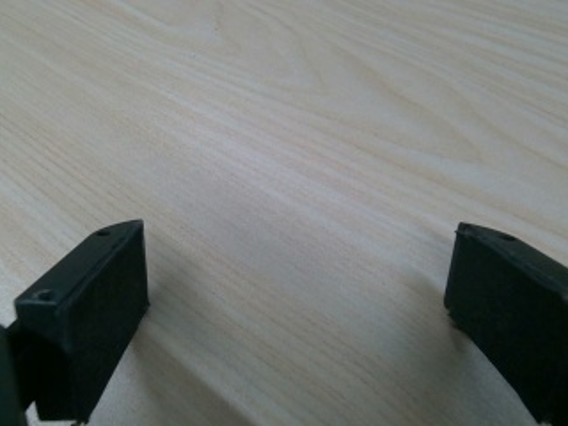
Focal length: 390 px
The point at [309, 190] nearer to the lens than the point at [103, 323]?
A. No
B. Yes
A.
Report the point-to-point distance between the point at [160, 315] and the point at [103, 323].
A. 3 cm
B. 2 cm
A.
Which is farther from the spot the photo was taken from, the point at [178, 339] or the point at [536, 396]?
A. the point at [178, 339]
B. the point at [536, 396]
A.
